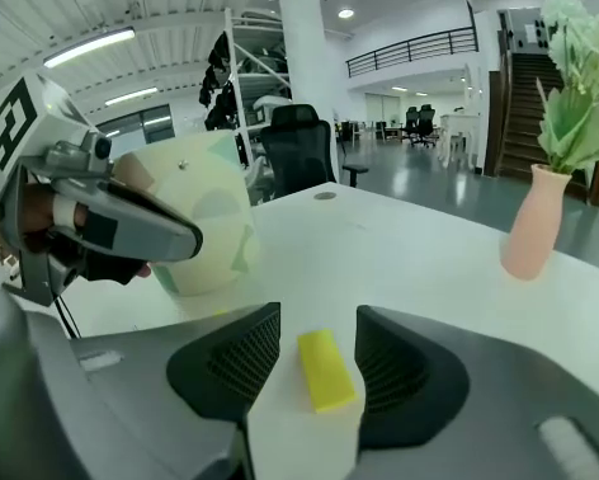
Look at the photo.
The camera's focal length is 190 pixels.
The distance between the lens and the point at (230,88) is 113 centimetres.
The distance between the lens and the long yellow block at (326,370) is 13 centimetres.
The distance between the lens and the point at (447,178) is 184 centimetres.
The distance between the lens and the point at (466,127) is 161 centimetres.
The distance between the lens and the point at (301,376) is 14 centimetres.
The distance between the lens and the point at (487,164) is 150 centimetres.
